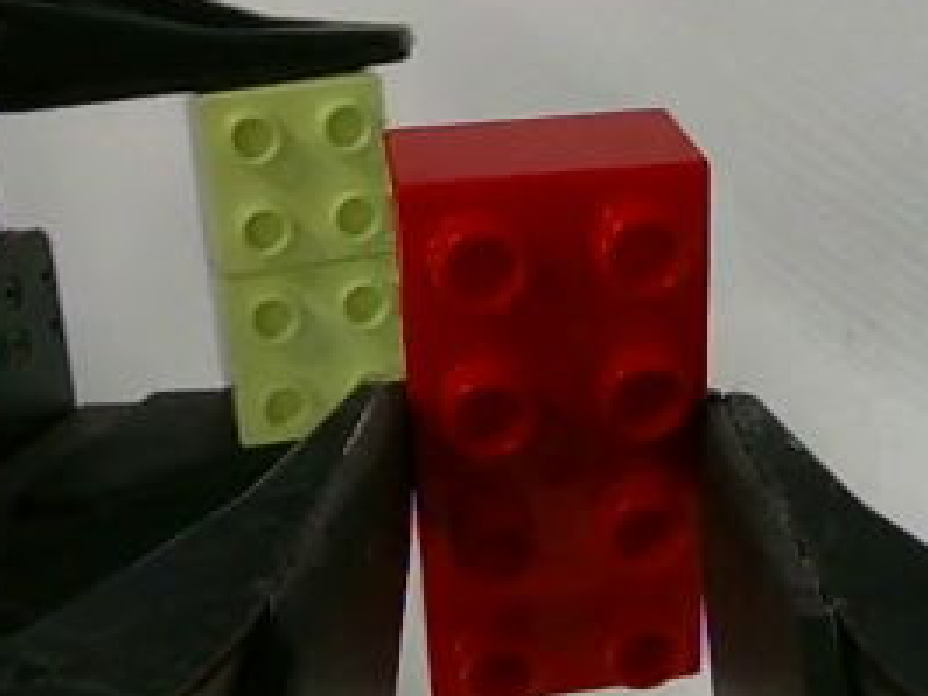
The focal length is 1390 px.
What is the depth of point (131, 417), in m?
0.268
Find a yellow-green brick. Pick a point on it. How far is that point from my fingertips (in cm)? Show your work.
Where the fingertips would meet: pixel (555, 418), depth ≈ 14.9 cm
Yellow-green brick: pixel (292, 159), depth ≈ 23.5 cm
Forward = object depth - fingertip depth = 23.5 - 14.9 = 8.6 cm
Right of the fingertips ≈ -4.5 cm
Down from the fingertips ≈ -3.2 cm
Distance = √(forward² + right² + down²) = √(8.6² + (-4.5)² + (-3.2)²) = 10.2 cm
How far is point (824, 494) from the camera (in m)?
0.109
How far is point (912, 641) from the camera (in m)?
0.078
